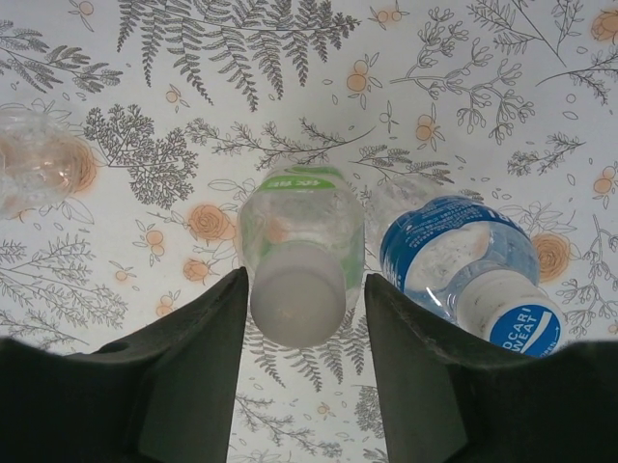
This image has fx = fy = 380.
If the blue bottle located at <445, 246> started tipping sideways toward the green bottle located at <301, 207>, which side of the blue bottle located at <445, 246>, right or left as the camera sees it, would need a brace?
left
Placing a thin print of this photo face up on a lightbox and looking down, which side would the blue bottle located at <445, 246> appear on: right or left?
right
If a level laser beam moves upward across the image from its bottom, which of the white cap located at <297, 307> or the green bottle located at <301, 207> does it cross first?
the white cap
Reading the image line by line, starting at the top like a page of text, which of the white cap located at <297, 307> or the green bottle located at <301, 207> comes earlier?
the green bottle
